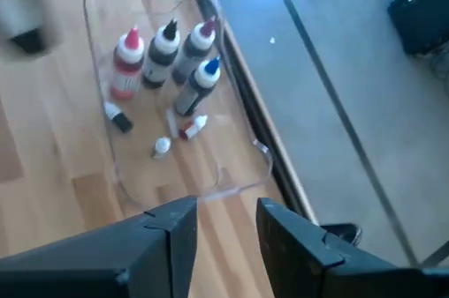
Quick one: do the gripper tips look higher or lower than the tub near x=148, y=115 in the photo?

Lower.

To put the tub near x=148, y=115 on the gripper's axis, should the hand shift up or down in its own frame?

Down.

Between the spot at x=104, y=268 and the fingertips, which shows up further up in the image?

The fingertips.

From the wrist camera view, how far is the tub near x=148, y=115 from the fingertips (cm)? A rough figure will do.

31 centimetres.

